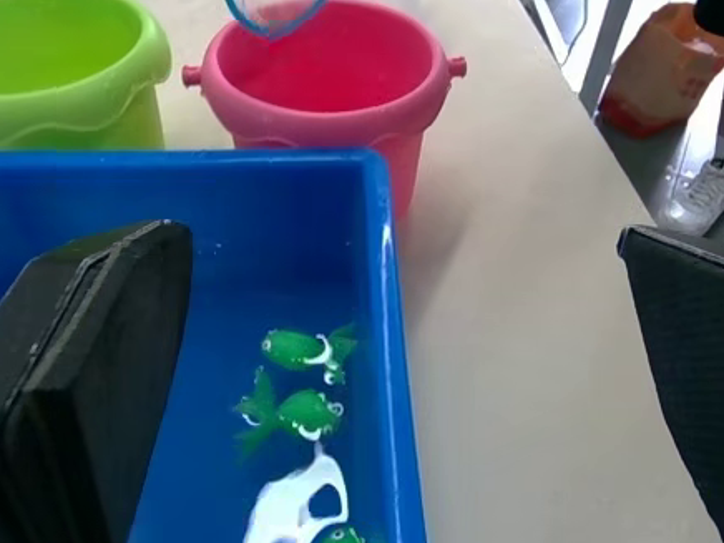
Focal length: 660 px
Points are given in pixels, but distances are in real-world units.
what is distance between the spot at [25, 141] and the spot at [130, 352]
Roughly is fine. Answer in a sentence.
They're about 27 cm apart.

Tell me how far into the scene the spot at [53, 322] sits, measured from the camera. Roughly is fine. Answer in a sentence.
The depth is 6 cm.

If I drew a straight line from the spot at [20, 161] to the spot at [505, 505], how long would it be? Roughly is fine. Answer in a sentence.
That's roughly 24 cm.

